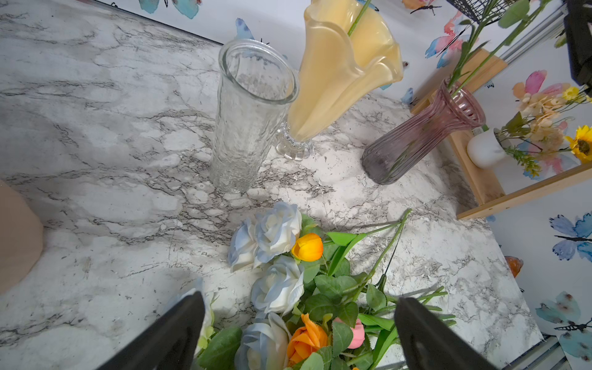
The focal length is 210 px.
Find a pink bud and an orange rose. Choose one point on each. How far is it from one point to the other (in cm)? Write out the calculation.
Pink bud: pixel (358, 330), depth: about 24.7 cm
Orange rose: pixel (309, 338), depth: about 21.3 cm
Gap across the image: about 6.2 cm
Depth gap = 24.7 - 21.3 = 3.4 cm
Total distance = sqrt(gap across the image^2 + depth gap^2) = sqrt(6.2^2 + 3.4^2) = 7.1 cm
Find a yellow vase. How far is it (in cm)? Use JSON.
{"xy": [348, 64], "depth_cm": 22.3}
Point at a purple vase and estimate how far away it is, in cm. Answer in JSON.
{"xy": [453, 113], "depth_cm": 32.9}
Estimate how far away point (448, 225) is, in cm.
54.4
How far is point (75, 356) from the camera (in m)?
0.21
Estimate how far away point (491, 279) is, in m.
0.53
